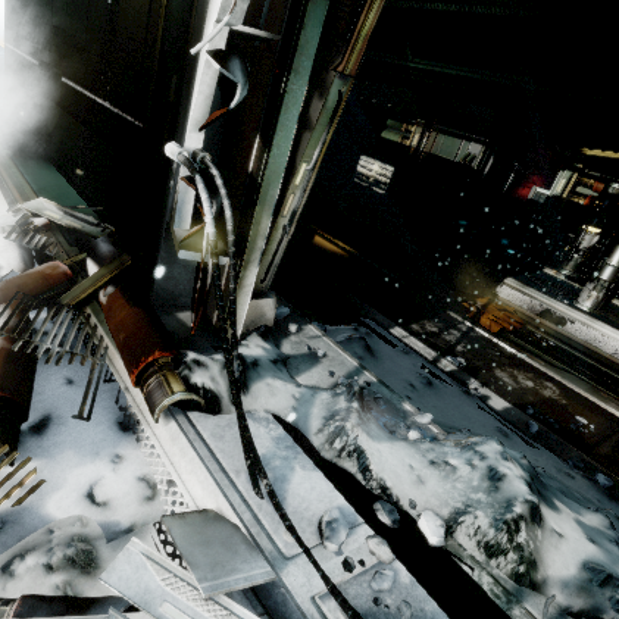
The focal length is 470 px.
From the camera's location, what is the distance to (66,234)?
4595 mm

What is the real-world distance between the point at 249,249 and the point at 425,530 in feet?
6.76

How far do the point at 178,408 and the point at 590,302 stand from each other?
24.4 feet

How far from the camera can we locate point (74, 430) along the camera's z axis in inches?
104

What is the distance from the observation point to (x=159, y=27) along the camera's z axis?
12.8ft

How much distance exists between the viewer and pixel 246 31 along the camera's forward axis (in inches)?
95.2

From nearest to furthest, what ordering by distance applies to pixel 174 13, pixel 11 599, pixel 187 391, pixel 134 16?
pixel 11 599, pixel 187 391, pixel 174 13, pixel 134 16

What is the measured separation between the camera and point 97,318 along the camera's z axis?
3.50 meters

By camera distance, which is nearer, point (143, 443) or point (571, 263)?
point (143, 443)

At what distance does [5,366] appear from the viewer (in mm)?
2584

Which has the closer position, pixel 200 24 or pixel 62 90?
pixel 200 24

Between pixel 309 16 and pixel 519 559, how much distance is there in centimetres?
316

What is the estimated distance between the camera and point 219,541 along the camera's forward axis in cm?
206

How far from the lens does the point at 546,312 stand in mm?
10095

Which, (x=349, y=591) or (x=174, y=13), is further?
(x=174, y=13)

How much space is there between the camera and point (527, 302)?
8.24 meters

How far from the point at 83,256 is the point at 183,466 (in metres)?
2.48

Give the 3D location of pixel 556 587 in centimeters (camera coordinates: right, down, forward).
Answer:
(122, 139, 242)

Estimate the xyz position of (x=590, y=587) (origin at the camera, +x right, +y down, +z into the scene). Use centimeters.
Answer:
(138, 138, 241)

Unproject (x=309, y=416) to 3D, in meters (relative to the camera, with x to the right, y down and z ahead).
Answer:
(-0.01, 0.70, 3.04)

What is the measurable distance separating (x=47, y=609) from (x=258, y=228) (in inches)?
94.9

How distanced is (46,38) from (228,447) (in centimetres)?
686

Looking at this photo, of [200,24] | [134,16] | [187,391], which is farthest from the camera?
[134,16]
